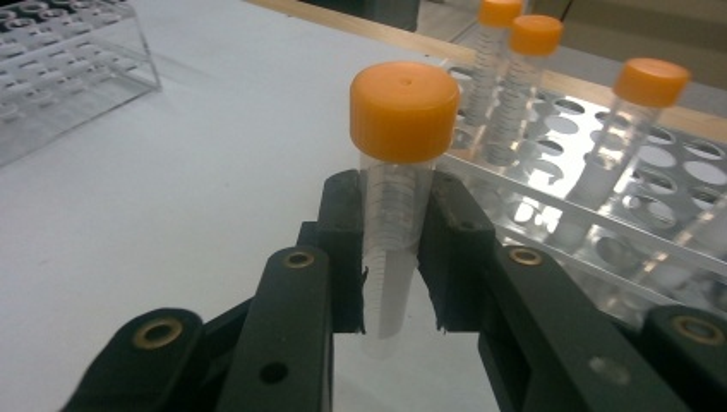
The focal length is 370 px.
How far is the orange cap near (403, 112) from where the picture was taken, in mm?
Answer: That's 61 millimetres.
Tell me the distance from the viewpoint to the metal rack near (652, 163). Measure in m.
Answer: Estimated at 0.189 metres.
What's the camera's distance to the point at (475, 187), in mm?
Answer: Maybe 194 millimetres.
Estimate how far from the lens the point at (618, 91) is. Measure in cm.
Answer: It's 14.0 centimetres away.
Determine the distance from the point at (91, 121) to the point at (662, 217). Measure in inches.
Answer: ~15.5 inches
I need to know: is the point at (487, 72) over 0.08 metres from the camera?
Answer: Yes.
